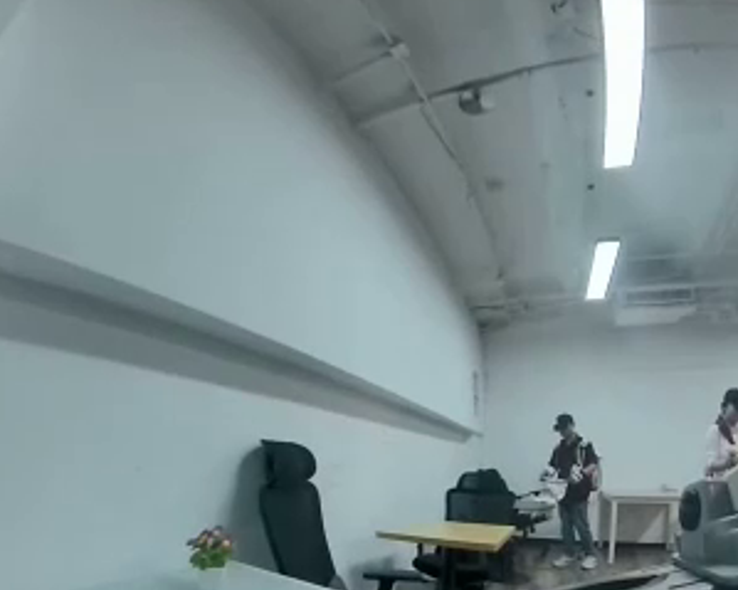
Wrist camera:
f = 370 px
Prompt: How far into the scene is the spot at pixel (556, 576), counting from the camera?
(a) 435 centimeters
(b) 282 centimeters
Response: b

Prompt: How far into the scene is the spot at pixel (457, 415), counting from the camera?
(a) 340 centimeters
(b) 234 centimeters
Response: a

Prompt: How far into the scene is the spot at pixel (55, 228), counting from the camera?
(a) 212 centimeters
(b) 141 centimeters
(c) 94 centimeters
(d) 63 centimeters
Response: d

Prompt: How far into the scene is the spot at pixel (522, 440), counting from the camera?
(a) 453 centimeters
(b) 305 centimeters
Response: a

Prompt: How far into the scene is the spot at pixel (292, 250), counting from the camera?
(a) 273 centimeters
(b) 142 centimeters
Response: b

